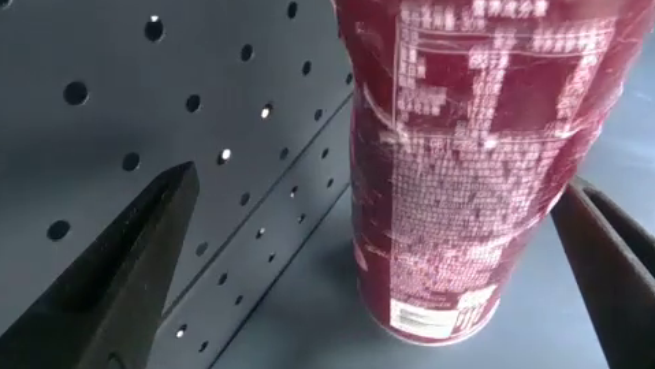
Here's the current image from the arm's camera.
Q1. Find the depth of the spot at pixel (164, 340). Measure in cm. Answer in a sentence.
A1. From where the picture was taken, the spot at pixel (164, 340) is about 16.0 centimetres away.

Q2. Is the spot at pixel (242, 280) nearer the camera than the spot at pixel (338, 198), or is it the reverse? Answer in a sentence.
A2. Between the spot at pixel (242, 280) and the spot at pixel (338, 198), the one that comes first in depth is the spot at pixel (242, 280).

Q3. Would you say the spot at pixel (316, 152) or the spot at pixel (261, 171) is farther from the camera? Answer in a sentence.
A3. When the spot at pixel (316, 152) and the spot at pixel (261, 171) are compared by camera distance, the farther is the spot at pixel (316, 152).

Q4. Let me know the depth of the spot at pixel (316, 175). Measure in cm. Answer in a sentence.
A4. The distance between the lens and the spot at pixel (316, 175) is 20.9 centimetres.

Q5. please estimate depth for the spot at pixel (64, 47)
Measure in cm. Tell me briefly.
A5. The depth of the spot at pixel (64, 47) is 9.4 centimetres.

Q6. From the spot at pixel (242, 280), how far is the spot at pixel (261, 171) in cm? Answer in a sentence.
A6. The real-world distance between the spot at pixel (242, 280) and the spot at pixel (261, 171) is approximately 5.1 centimetres.

